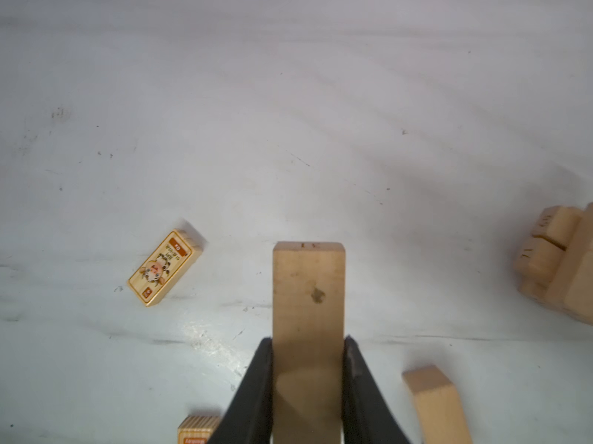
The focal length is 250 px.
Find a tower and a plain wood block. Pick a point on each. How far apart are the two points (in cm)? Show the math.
Tower: pixel (589, 265), depth: about 16.3 cm
Plain wood block: pixel (308, 292), depth: about 8.5 cm
Difference in the image plane: about 18.6 cm
Depth difference = 16.3 - 8.5 = 7.8 cm
Distance = sqrt(difference in the image plane^2 + depth difference^2) = sqrt(18.6^2 + 7.8^2) = 20.2 cm
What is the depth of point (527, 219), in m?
0.211
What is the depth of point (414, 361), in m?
0.202
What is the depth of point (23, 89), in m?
0.266
